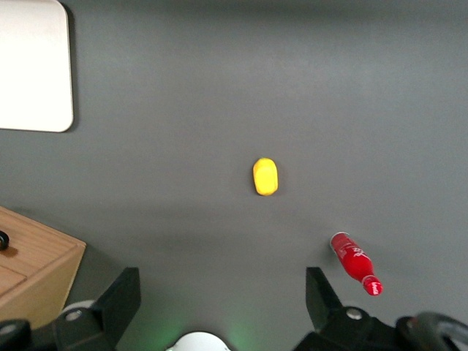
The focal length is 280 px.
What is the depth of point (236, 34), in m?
0.568
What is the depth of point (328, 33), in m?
0.562
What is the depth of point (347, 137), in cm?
60.0
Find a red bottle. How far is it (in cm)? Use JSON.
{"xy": [356, 262], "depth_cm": 52.1}
